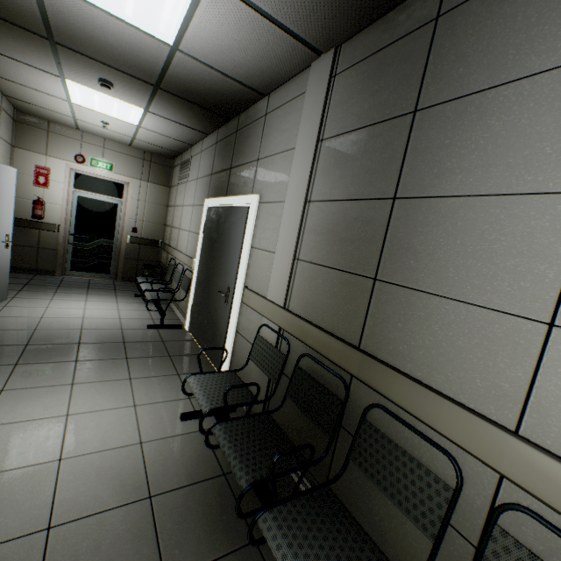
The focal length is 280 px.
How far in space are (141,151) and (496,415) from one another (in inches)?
317

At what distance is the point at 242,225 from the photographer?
3.28 metres

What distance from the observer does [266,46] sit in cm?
233

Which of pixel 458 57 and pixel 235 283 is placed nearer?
pixel 458 57

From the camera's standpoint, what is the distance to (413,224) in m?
1.54

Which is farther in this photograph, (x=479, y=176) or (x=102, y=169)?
(x=102, y=169)

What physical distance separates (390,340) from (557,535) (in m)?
0.88

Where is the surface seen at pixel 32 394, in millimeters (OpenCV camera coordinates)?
(-2192, 1012, 2482)

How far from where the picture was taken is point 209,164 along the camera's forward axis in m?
4.69

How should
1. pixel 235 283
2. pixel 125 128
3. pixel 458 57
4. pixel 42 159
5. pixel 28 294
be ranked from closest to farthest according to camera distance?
pixel 458 57
pixel 235 283
pixel 28 294
pixel 125 128
pixel 42 159

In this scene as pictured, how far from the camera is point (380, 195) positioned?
5.68 ft

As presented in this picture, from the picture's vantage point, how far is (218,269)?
3777 millimetres

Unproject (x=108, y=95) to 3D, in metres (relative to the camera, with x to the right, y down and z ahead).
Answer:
(-2.42, -2.61, 3.94)

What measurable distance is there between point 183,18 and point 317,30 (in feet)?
3.54

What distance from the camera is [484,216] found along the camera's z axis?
125cm

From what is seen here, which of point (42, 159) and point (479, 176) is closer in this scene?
point (479, 176)

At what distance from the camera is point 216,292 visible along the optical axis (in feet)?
12.4

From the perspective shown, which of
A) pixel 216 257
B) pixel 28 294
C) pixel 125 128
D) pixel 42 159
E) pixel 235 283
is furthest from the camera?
pixel 42 159

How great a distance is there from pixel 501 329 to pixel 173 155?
7332 millimetres

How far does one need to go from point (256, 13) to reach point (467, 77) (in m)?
1.56

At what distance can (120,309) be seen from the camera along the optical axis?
5.08 m

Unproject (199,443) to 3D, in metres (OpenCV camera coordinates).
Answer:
(-0.67, 1.34, 2.30)

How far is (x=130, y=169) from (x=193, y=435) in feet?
21.8
